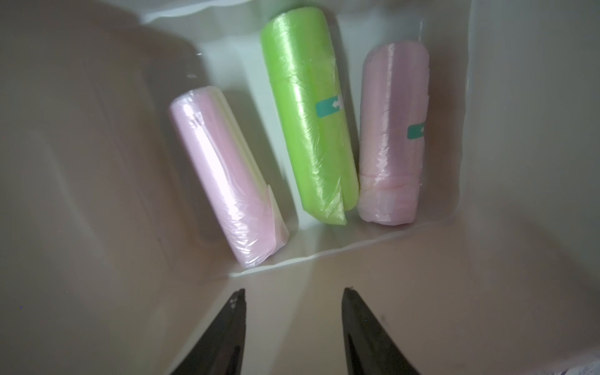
When point (x=205, y=351) and point (x=466, y=207) are compared by camera distance, the farther is point (x=466, y=207).
Point (x=504, y=192) lies at roughly 175 millimetres from the camera.
Point (x=417, y=103) sits 167 millimetres from the camera.
Point (x=311, y=142) lies at roughly 158 millimetres from the camera.
In the comparison between point (x=346, y=317) and point (x=399, y=18), the closer to the camera is point (x=346, y=317).
